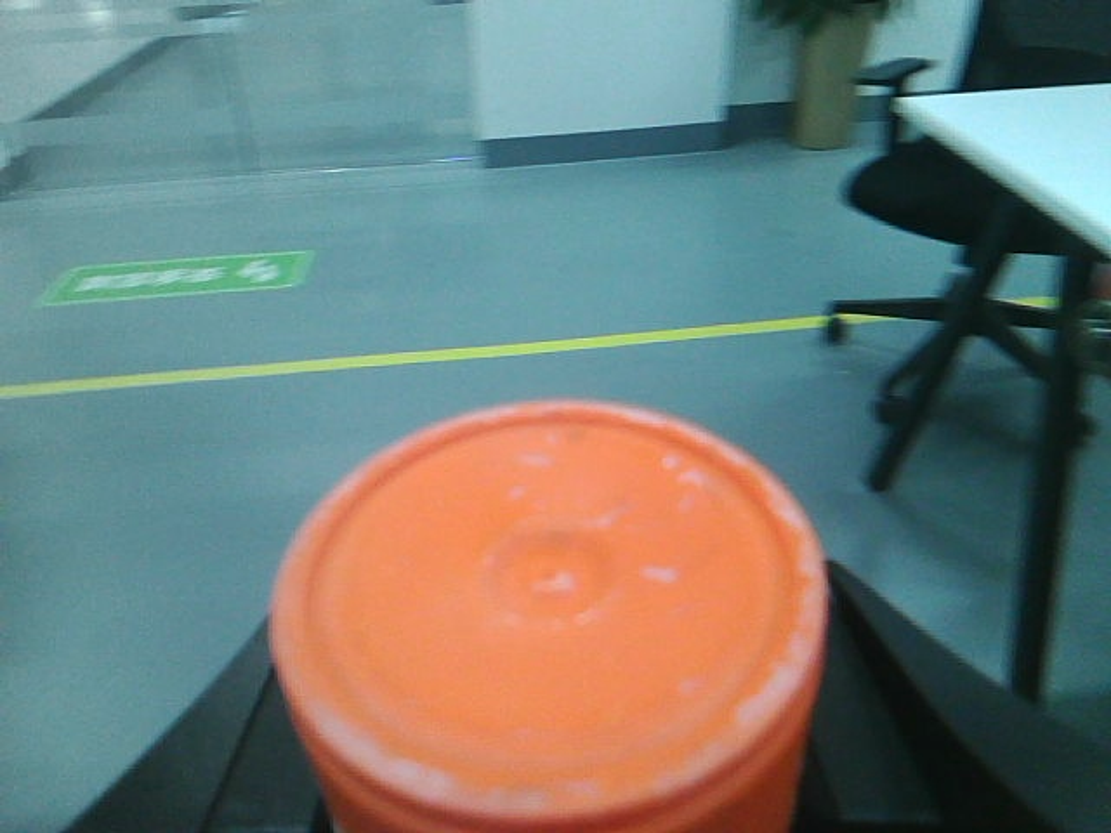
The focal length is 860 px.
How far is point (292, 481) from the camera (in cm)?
174.9
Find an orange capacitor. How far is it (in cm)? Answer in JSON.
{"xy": [549, 599], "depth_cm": 7.6}
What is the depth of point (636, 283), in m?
2.48
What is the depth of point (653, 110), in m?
3.48
